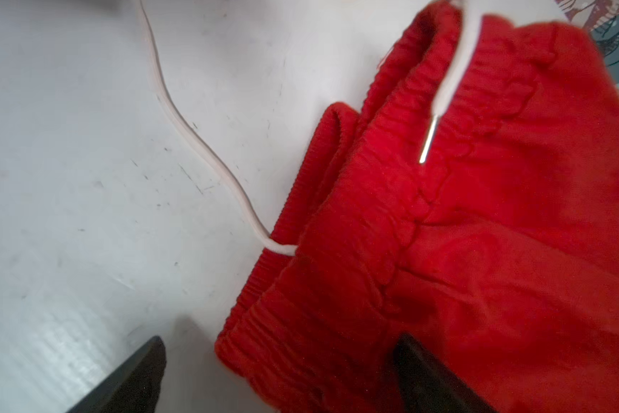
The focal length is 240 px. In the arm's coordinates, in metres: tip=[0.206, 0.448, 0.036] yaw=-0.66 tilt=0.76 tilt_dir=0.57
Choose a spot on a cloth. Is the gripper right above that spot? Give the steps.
Cloth: pixel (461, 226)
Spot straight below the gripper: (262, 330)
Offset right in the image ≈ 0.070 m
Offset up in the image ≈ 0.044 m
Image right, in the arm's axes = (cos(yaw), sin(yaw)) = (cos(-0.66), sin(-0.66)) = (0.790, -0.613)
Image up, in the arm's axes = (-sin(yaw), cos(yaw)) = (0.613, 0.790)
Move = offset right · image right + offset up · image up = 0.070 · (0.790, -0.613) + 0.044 · (0.613, 0.790) = (0.082, -0.008) m
Goal = tip + move = (0.206, 0.448) + (0.082, -0.008) = (0.288, 0.440) m
Distance to move = √(0.082² + (-0.008)²) = 0.082 m
Lined up (within 0.02 m)? 0.082 ≥ 0.02, so no
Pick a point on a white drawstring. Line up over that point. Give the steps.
White drawstring: pixel (285, 249)
Spot straight below the gripper: (262, 330)
Offset right in the image ≈ 0.009 m
Offset up in the image ≈ 0.037 m
Image right, in the arm's axes = (cos(yaw), sin(yaw)) = (cos(-0.66), sin(-0.66)) = (0.790, -0.613)
Image up, in the arm's axes = (-sin(yaw), cos(yaw)) = (0.613, 0.790)
Move = offset right · image right + offset up · image up = 0.009 · (0.790, -0.613) + 0.037 · (0.613, 0.790) = (0.030, 0.024) m
Goal = tip + move = (0.206, 0.448) + (0.030, 0.024) = (0.236, 0.472) m
Distance to move = √(0.030² + 0.024²) = 0.038 m
Lined up to begin with (within 0.02 m)? 0.038 ≥ 0.02, so no
